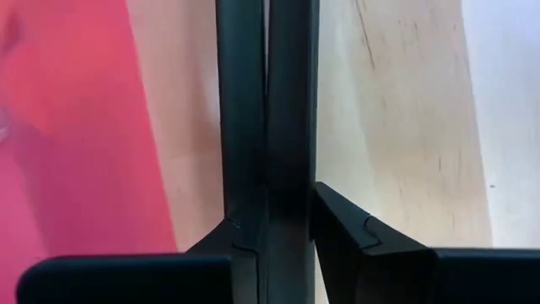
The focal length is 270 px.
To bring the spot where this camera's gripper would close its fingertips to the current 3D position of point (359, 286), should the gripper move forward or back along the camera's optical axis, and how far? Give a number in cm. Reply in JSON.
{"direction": "back", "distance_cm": 4.6}

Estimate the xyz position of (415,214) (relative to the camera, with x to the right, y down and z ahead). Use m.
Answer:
(0.065, 0.029, 0.120)

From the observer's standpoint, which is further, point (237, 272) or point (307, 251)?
point (307, 251)

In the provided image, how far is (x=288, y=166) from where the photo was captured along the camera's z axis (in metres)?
0.100

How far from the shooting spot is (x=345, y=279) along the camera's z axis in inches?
2.79

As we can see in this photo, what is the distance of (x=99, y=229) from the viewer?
0.140 metres

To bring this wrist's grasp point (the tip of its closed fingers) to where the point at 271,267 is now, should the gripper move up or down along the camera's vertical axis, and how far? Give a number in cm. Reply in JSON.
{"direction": "down", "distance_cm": 2.7}

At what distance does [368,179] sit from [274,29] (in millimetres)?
73

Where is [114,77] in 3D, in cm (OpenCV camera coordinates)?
(-6.9, -3.2, 12.2)

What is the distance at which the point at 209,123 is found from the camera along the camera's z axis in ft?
0.403

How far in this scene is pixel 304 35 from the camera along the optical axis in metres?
0.093

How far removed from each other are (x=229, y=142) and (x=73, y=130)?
8.2cm

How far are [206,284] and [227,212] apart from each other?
77 millimetres

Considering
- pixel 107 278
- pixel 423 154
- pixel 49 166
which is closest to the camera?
pixel 107 278

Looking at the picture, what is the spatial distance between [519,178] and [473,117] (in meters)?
0.032

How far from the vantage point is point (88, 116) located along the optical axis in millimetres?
128

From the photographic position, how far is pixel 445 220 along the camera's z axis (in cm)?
11.9

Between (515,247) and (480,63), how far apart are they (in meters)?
0.081

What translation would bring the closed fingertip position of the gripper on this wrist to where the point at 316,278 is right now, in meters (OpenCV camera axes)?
(0.011, 0.038, 0.010)

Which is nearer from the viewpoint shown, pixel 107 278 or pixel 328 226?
pixel 107 278

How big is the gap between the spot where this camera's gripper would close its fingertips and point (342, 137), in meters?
0.032

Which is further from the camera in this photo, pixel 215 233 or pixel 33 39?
pixel 33 39

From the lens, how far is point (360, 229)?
69 mm

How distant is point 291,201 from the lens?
100 millimetres

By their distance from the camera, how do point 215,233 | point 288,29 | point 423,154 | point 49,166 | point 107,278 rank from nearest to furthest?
1. point 107,278
2. point 215,233
3. point 288,29
4. point 423,154
5. point 49,166

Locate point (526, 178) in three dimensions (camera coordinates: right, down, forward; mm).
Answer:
(106, 12, 112)

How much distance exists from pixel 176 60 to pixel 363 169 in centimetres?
9.4
